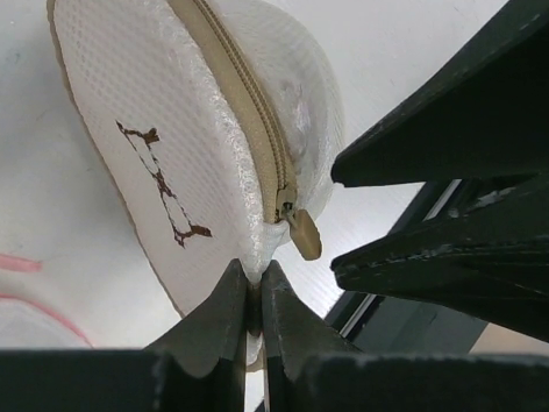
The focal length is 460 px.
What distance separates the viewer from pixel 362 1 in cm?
36.5

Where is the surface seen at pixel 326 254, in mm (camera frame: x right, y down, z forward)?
(43, 41, 386)

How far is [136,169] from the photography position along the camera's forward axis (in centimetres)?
17.3

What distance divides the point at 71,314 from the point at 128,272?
47 millimetres

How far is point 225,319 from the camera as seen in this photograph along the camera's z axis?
0.301 ft

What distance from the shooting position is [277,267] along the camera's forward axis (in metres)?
0.133

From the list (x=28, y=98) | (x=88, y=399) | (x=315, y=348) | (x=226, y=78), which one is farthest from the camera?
(x=28, y=98)

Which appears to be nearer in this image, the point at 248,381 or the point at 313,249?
the point at 313,249

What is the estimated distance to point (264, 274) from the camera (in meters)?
0.125

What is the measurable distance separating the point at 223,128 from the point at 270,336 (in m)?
0.054

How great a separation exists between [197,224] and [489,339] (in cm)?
43.9

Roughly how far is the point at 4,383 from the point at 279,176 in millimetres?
91

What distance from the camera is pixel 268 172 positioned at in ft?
0.384

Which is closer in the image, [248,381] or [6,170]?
[6,170]

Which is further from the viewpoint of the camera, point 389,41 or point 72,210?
point 389,41

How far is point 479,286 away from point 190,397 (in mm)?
93

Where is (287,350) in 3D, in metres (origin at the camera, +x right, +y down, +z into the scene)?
(0.002, 0.024, 0.075)

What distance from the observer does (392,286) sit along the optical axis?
122 mm

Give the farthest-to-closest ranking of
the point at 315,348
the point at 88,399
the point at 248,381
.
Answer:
the point at 248,381 > the point at 315,348 > the point at 88,399

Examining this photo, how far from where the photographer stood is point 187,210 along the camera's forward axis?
0.495 ft

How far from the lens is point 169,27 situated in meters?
0.117

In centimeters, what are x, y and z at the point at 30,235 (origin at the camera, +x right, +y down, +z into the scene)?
(-15.6, 1.9, 28.6)

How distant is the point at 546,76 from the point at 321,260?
288 mm
